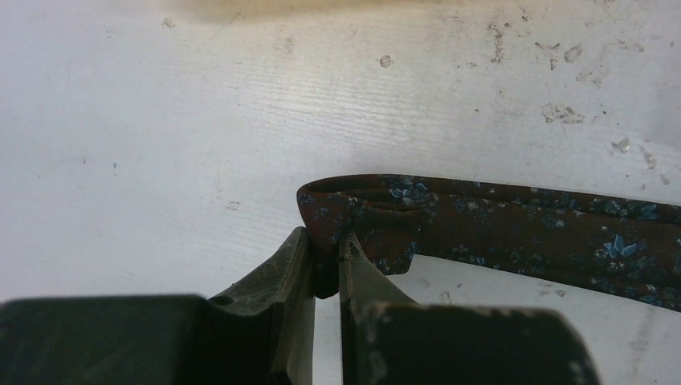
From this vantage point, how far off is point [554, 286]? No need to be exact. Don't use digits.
twenty centimetres
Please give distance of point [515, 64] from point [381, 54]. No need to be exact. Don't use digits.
seven centimetres
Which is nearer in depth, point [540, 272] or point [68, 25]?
point [540, 272]
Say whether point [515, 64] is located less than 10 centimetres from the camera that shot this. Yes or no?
no
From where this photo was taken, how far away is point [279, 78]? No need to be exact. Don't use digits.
twenty-one centimetres
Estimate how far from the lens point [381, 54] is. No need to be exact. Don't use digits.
twenty centimetres
